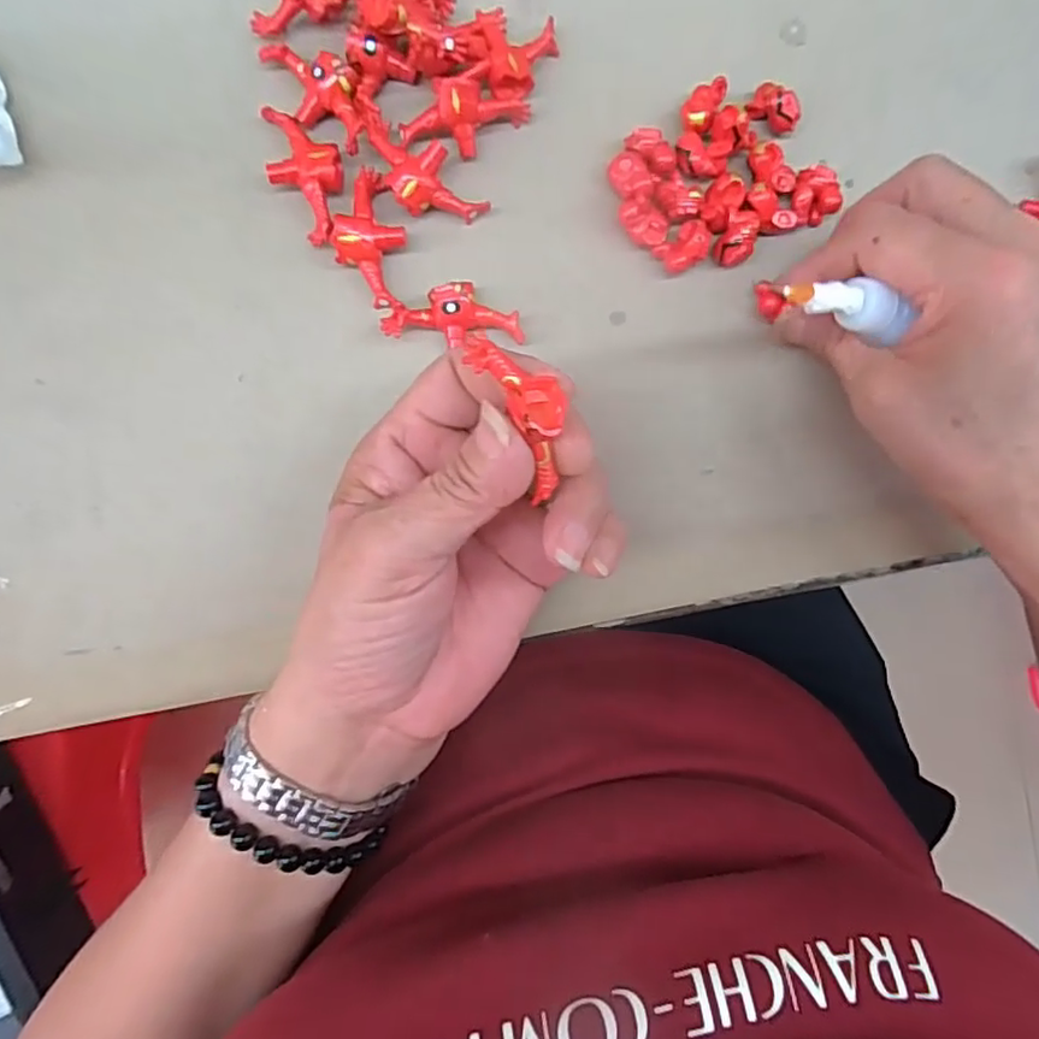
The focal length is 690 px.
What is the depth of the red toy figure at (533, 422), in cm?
18.8
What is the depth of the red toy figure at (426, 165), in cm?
25.3
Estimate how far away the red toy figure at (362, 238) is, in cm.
25.1
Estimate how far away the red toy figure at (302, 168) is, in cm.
24.9
